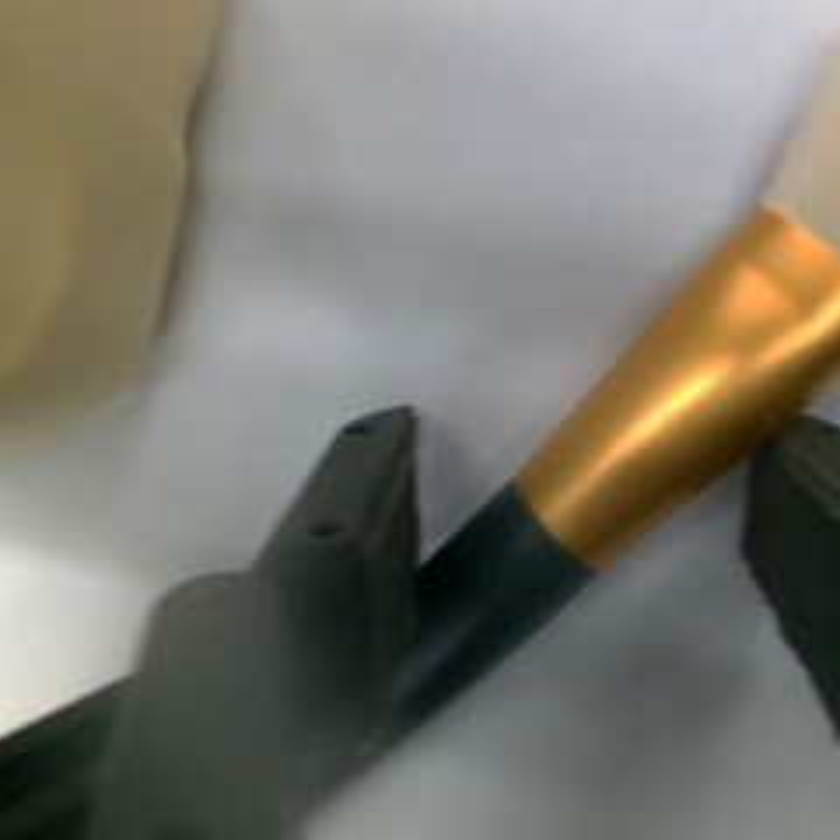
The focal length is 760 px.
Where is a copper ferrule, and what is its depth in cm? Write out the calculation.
Pixel: (778, 313)
Opposite edges: (543, 520), (838, 256)
Size in pixels = √((838 − 543)² + (520 − 256)²) = 396 px
Actual size ≈ 4.3 cm
Distance from the camera = focal length × actual size / size in pixels = 760 × 4.3 / 396 = 8.3 cm
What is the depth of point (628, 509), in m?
0.085
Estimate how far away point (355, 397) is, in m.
0.109
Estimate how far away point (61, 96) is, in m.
0.071
